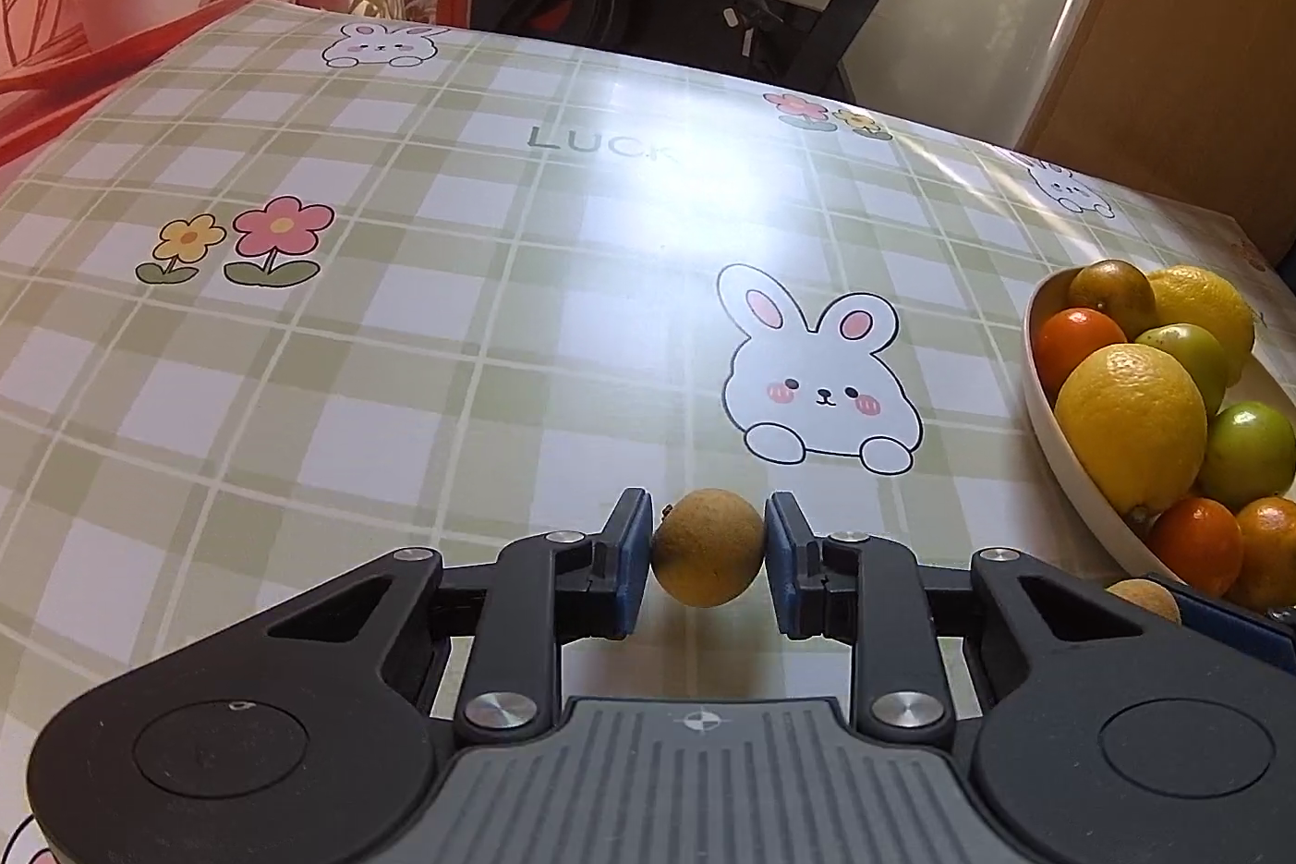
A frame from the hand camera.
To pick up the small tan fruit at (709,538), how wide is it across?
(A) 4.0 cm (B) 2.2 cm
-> B
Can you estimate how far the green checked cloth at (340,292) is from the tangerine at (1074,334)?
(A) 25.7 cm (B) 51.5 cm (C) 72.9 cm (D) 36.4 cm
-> A
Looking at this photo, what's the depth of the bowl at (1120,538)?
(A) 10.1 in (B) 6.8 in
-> B
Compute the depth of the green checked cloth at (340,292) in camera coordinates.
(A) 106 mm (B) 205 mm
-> B
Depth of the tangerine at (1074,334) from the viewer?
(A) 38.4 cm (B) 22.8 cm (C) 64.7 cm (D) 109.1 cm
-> B
